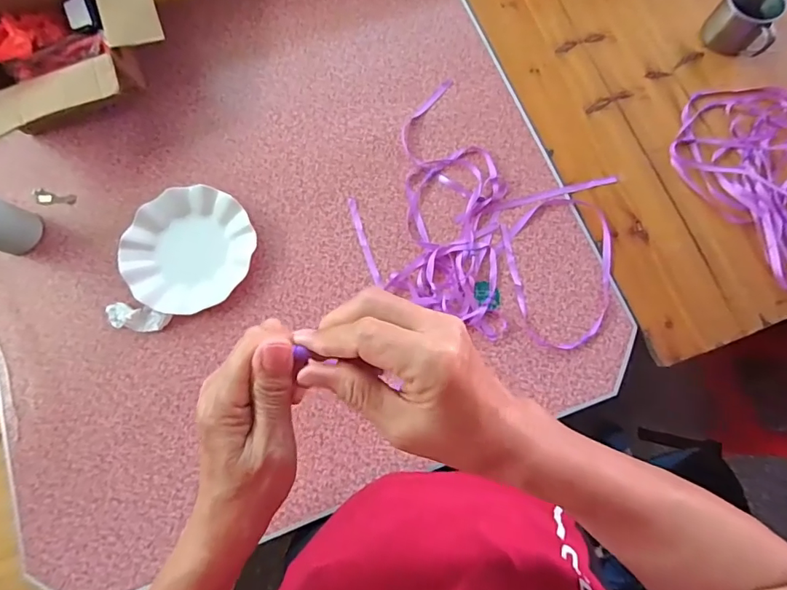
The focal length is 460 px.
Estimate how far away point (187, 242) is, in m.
0.66
